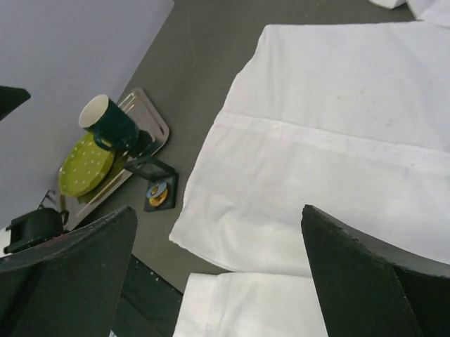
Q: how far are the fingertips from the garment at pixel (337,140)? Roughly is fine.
0.30 m
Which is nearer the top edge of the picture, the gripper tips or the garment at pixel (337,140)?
the garment at pixel (337,140)
